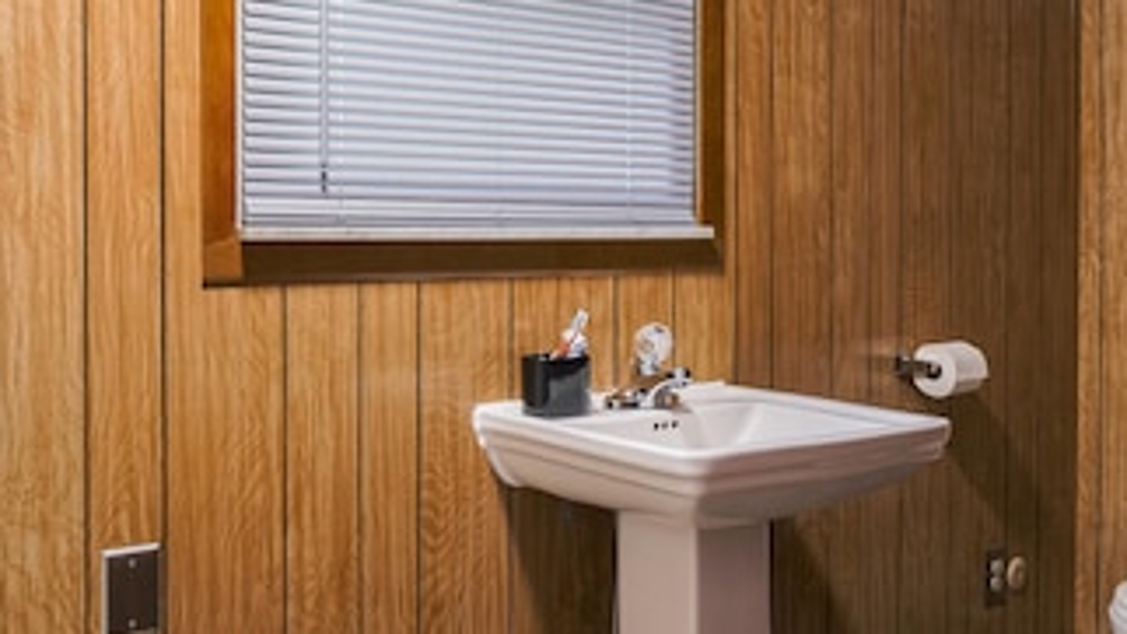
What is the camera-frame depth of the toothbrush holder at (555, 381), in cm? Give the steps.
Edges: (520, 385), (590, 385)
True size across the line of sight ~ 12.4 cm
Apparent size = 590 - 520 = 70 px
Focal length ~ 1100 px
Depth = focal length * true size / apparent size = 1100 * 12.4 / 70 = 194.9 cm
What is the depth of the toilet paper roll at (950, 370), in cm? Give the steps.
Edges: (914, 378), (988, 377)
True size across the line of sight ~ 17.5 cm
Apparent size = sqrt((988 - 914)**2 + (378 - 377)**2) = 74 px
Depth = focal length * true size / apparent size = 1100 * 17.5 / 74 = 260.1 cm
